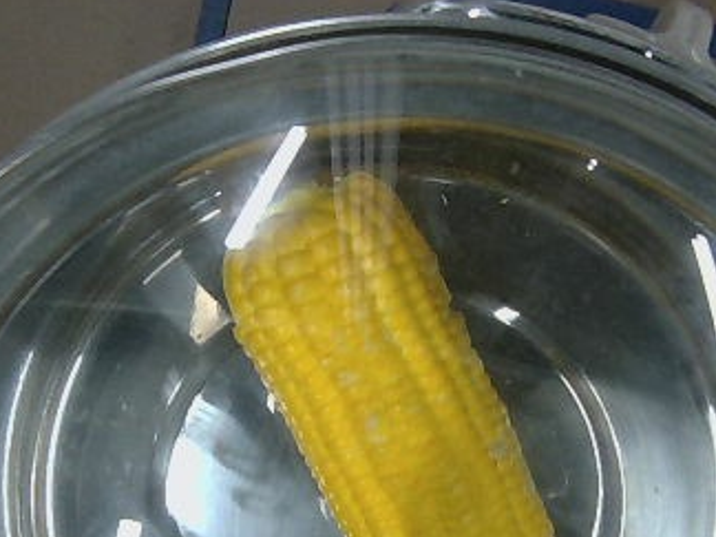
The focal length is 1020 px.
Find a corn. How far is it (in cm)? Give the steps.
Position in the image: (352, 332)
Edges: (314, 472), (493, 390)
Span in pixels = sqrt((493 - 314)^2 + (472 - 390)^2) = 197 px
Physical span: about 4.7 cm
Distance = focal length * physical span / span in pixels = 1020 * 4.7 / 197 = 24.3 cm
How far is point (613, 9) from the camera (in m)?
0.306
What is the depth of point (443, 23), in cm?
18.4
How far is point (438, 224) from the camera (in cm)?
24.5
